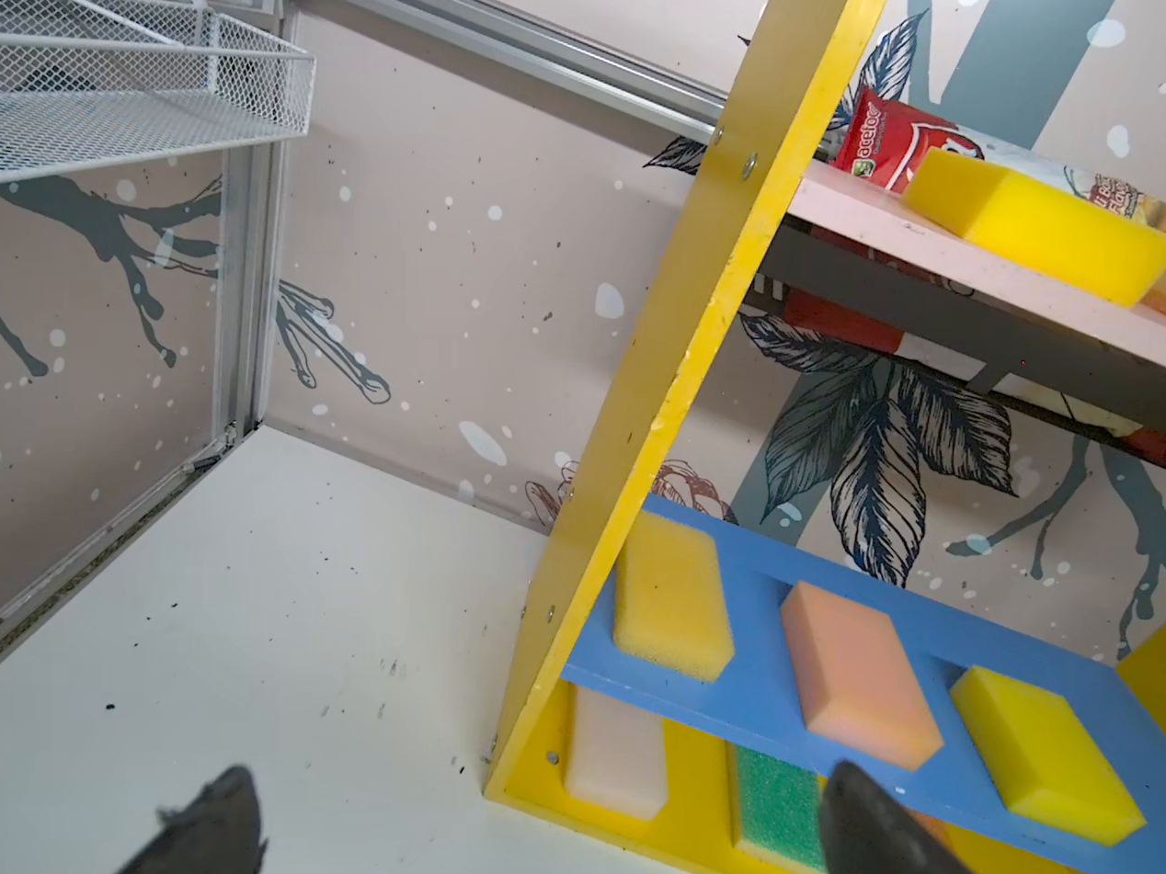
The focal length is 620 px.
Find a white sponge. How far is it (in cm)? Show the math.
Location: (616, 773)
Edge pixels: (569, 750), (665, 759)
Size in pixels = √((665 - 569)² + (759 - 750)²) = 96 px
Actual size ≈ 7.3 cm
Distance = focal length · actual size / size in pixels = 620 · 7.3 / 96 = 47.1 cm
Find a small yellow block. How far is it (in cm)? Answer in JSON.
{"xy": [1057, 784], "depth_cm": 36.8}
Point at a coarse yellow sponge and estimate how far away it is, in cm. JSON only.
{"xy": [671, 619], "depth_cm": 38.0}
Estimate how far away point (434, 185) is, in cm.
58.4
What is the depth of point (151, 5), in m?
0.379
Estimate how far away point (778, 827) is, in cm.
45.1
